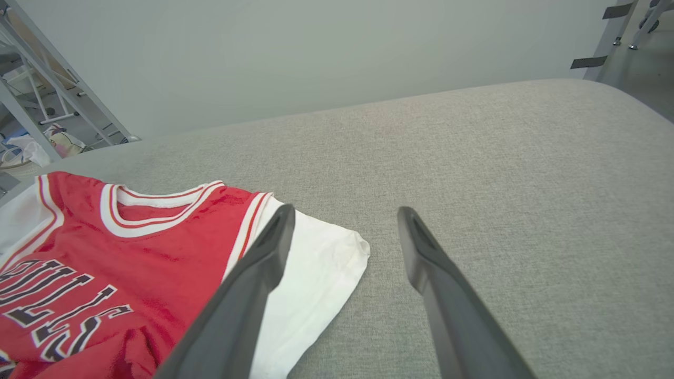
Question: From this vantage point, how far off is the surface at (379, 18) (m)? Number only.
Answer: 0.484

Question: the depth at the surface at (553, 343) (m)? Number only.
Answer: 0.154

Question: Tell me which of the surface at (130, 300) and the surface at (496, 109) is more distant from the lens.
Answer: surface at (496, 109)

